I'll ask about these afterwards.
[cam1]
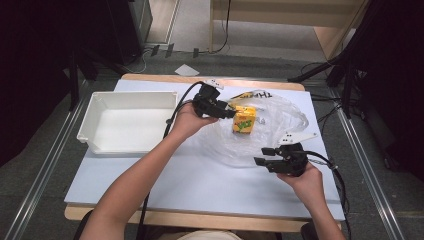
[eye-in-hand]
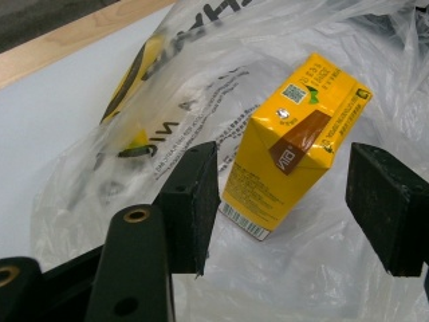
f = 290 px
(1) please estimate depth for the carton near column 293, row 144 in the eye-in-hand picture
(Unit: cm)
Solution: ~12.0 centimetres
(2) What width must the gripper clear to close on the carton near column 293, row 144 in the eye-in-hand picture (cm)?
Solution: ~3.9 centimetres
